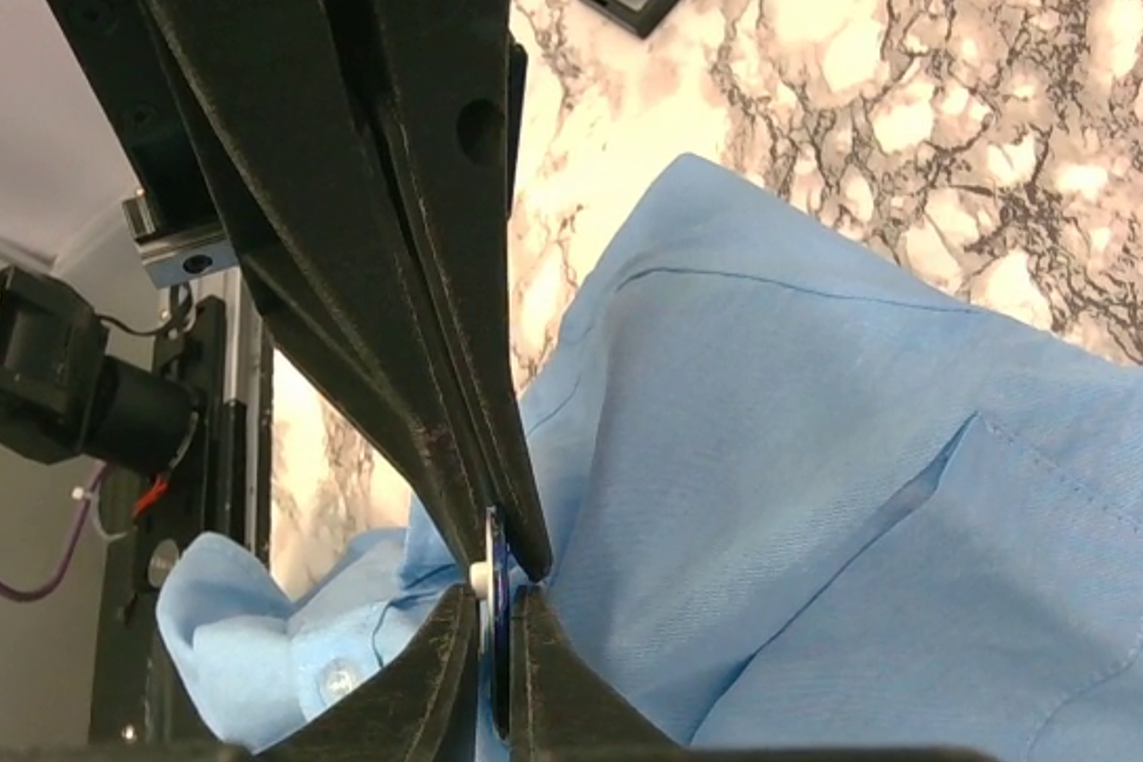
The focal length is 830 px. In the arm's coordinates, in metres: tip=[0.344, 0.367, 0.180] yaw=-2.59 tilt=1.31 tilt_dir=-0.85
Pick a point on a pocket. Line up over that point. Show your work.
Pocket: pixel (996, 592)
Spot straight below the gripper: (718, 687)
Offset right in the picture ~ 0.073 m
Offset up in the picture ~ 0.020 m
Picture right, in the arm's axes = (cos(yaw), sin(yaw)) = (cos(-2.59), sin(-2.59)) = (-0.852, -0.524)
Picture up, in the arm's axes = (-sin(yaw), cos(yaw)) = (0.524, -0.852)
Move = offset right * picture right + offset up * picture up = 0.073 * (-0.852, -0.524) + 0.020 * (0.524, -0.852) = (-0.052, -0.055) m
Target = tip + move = (0.344, 0.367) + (-0.052, -0.055) = (0.292, 0.312) m
Length of the move = sqrt((-0.052)**2 + (-0.055)**2) = 0.076 m
Already lined up (within 0.02 m)? 0.076 >= 0.02, so no
